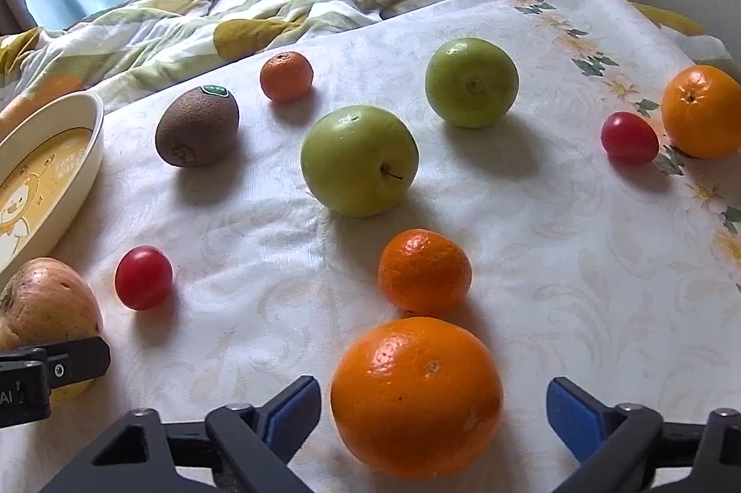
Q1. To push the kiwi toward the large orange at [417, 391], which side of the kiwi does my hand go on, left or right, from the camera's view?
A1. left

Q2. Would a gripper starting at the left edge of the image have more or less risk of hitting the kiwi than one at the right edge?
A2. more

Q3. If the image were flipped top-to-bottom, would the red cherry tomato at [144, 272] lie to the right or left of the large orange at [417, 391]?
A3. left

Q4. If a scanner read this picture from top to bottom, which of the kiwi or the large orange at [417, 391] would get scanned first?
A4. the kiwi

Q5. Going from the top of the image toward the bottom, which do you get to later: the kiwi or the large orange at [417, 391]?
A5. the large orange

